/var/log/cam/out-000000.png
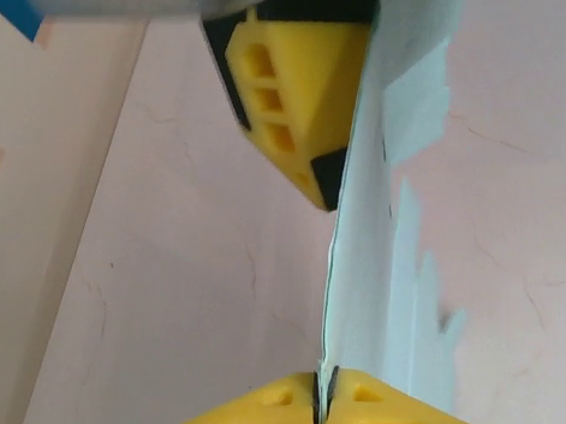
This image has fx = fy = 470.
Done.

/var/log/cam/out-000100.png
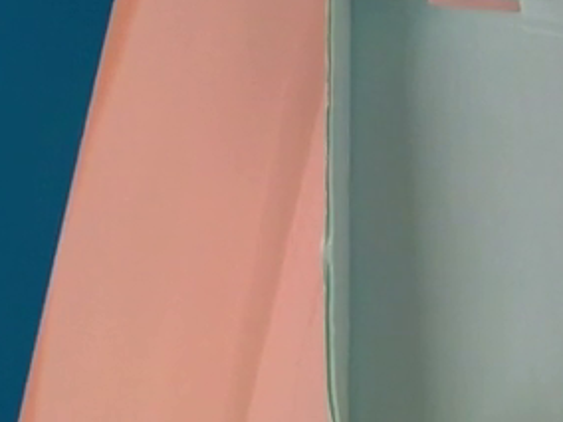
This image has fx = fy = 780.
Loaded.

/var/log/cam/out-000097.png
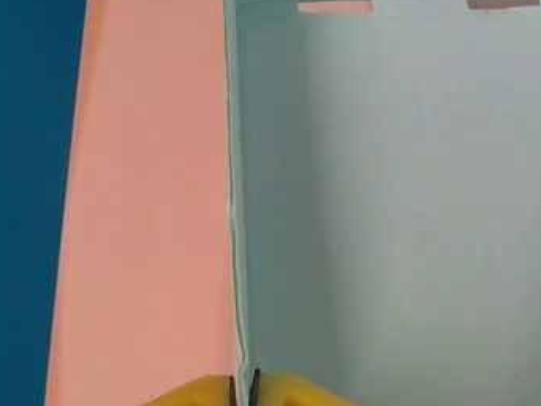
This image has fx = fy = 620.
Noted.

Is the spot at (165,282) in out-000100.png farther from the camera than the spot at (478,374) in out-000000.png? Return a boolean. True
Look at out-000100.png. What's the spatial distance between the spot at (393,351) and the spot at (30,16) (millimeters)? About 343mm.
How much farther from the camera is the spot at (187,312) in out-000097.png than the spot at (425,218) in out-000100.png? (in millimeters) 277mm.
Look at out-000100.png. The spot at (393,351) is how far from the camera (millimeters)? About 144mm.
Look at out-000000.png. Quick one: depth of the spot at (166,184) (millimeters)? About 553mm.
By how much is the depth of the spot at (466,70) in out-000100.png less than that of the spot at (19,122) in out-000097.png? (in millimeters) 214mm.
